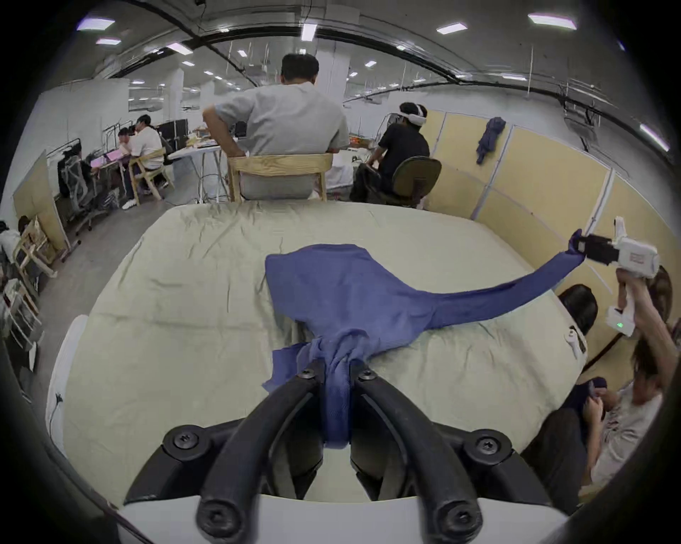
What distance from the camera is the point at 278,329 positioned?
40.1 centimetres

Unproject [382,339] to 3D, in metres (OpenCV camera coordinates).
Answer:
(0.084, 0.136, 0.389)

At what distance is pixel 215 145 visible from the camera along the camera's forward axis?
3.340 ft

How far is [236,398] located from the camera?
27.8cm

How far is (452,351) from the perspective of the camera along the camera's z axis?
0.416m

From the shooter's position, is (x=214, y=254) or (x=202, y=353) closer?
(x=202, y=353)

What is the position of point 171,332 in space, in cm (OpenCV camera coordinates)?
(-37.4, 13.1, 33.0)

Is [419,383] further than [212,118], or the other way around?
[212,118]

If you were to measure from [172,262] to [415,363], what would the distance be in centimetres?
72.1

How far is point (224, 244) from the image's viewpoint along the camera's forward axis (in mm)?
581

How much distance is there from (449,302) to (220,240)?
71.7 cm

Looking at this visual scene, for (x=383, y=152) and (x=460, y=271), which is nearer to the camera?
(x=460, y=271)

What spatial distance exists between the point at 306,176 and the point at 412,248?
590 millimetres

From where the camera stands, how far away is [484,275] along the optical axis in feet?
2.258

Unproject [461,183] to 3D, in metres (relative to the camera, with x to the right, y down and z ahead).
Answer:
(1.261, -0.940, 1.734)

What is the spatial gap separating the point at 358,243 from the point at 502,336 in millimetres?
567

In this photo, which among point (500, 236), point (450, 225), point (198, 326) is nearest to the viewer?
point (198, 326)

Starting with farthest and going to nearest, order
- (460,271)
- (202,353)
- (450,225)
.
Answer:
(450,225)
(460,271)
(202,353)

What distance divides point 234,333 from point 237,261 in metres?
0.242

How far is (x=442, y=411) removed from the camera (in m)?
0.303

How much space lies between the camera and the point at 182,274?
45.5 cm

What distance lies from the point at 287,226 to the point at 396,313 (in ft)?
1.640

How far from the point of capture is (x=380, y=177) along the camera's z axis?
145.7cm
